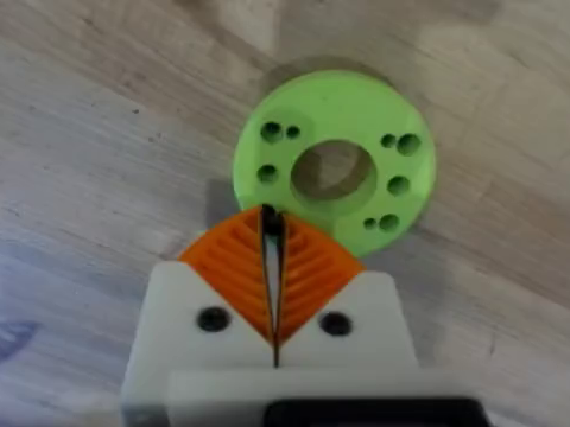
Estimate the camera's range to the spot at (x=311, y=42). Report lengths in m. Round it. 0.19 meters.
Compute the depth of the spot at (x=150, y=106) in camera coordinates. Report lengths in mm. 196 millimeters.
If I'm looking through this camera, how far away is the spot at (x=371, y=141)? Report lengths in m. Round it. 0.19 meters.
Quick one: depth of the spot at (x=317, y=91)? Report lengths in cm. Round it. 18 centimeters.
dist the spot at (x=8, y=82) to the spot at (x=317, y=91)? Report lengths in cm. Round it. 14 centimeters.
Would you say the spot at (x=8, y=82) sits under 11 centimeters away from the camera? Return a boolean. False
